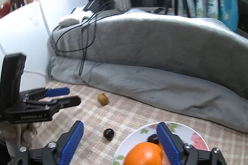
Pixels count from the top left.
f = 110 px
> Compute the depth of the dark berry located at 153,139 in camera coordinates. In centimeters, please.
Maybe 17.3 cm.
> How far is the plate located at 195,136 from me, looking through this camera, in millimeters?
That's 159 mm.
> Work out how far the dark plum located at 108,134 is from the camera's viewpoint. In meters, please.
Estimated at 0.217 m.
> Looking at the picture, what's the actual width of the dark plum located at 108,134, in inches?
0.9 in wide.
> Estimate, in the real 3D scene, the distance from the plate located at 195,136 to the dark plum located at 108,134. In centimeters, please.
approx 17.4 cm
